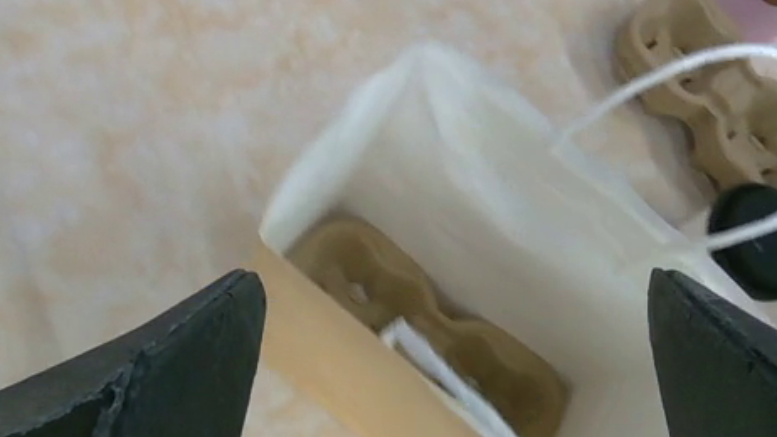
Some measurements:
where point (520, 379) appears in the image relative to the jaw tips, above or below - below
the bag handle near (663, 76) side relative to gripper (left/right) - right
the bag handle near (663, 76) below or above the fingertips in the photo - above
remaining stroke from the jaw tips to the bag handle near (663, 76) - 0.346 m
